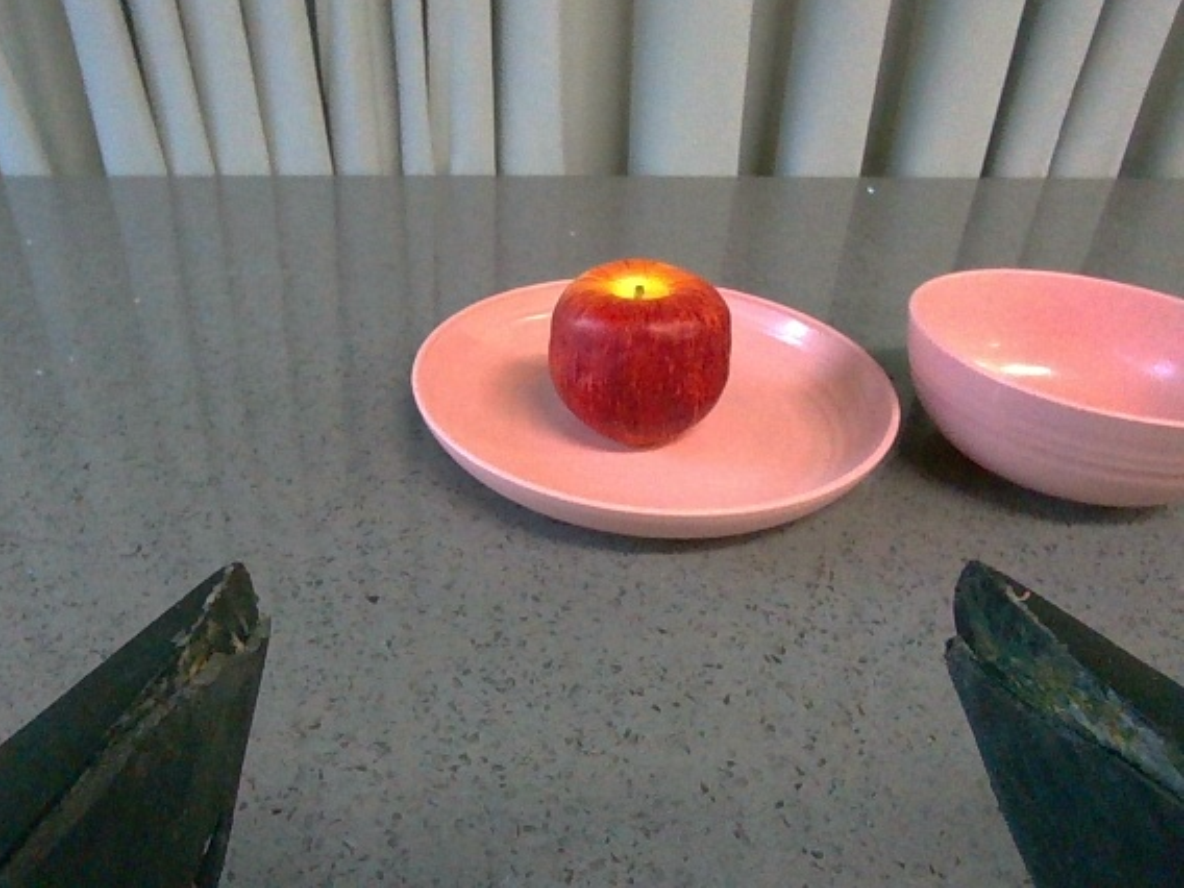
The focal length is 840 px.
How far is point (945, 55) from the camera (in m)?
0.665
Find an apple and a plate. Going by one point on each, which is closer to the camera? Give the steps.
Apple: at (640, 353), depth ≈ 29.8 cm
Plate: at (786, 453), depth ≈ 33.1 cm
Comparison: 29.8 < 33.1
Closer: apple
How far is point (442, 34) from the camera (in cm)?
64.6
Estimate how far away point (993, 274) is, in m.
0.369
